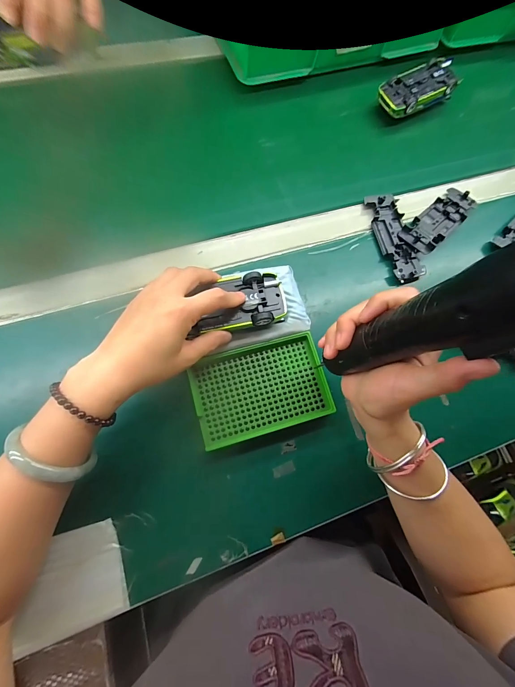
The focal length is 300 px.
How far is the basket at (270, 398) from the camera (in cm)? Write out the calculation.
Edges: (194, 408), (322, 369)
Physical span ≈ 14.3 cm
Span in the image = sqrt((322 - 194)^2 + (408 - 369)^2) = 134 px
Depth = focal length * physical span / span in the image = 300 * 14.3 / 134 = 32.0 cm
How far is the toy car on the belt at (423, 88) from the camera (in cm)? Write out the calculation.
Edges: (380, 106), (454, 73)
Physical span ≈ 12.3 cm
Span in the image = sqrt((454 - 380)^2 + (106 - 73)^2) = 81 px
Depth = focal length * physical span / span in the image = 300 * 12.3 / 81 = 45.6 cm
